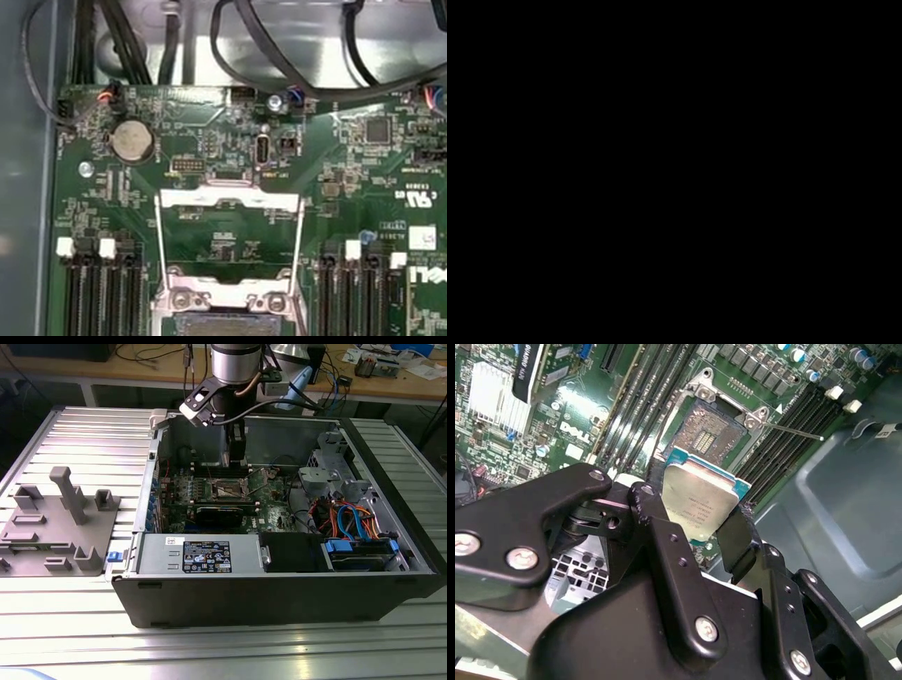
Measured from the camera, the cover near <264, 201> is 264 mm away.
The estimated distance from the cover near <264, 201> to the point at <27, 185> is 113 mm.
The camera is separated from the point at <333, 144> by 268 mm.
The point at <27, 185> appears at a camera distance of 249 mm.
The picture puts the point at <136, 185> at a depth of 270 mm.
